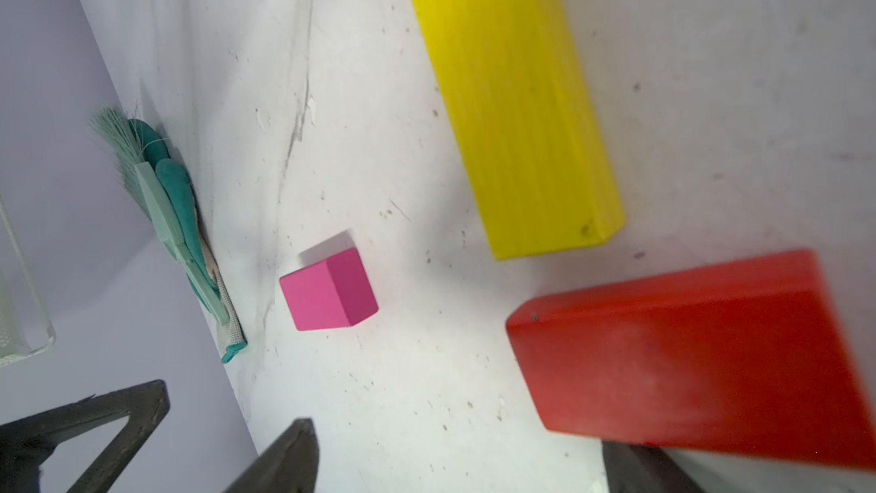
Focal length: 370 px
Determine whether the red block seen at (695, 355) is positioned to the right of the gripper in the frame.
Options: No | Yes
Yes
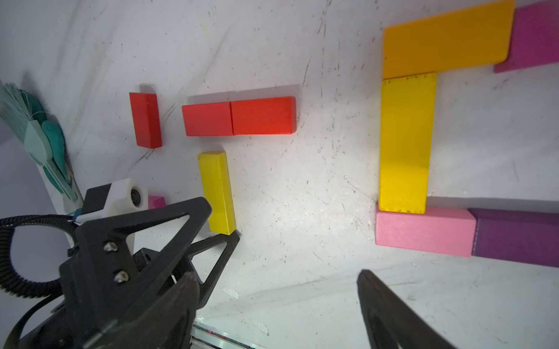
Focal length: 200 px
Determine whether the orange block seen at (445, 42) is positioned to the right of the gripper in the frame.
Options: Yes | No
Yes
